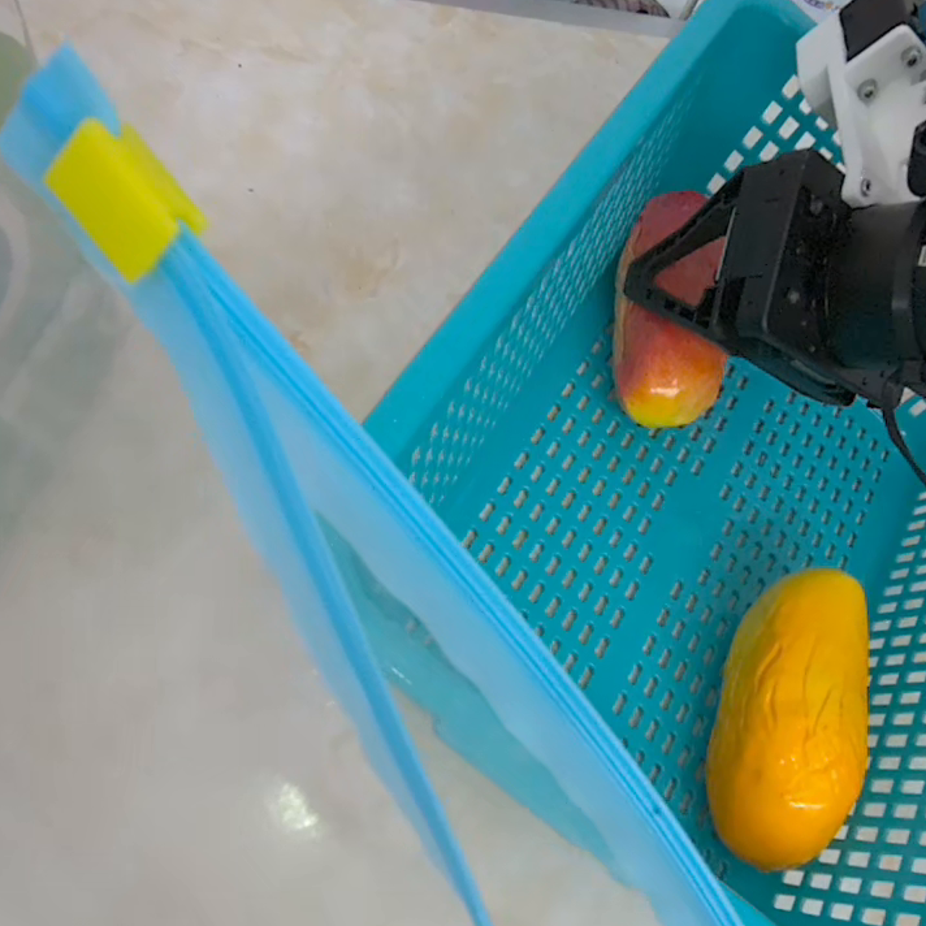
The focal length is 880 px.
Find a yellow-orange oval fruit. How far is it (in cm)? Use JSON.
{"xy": [784, 770], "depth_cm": 33.3}
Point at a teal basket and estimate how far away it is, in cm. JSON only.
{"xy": [628, 532], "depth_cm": 39.4}
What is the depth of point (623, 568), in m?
0.388
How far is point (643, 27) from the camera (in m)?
0.534
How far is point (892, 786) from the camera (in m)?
0.356
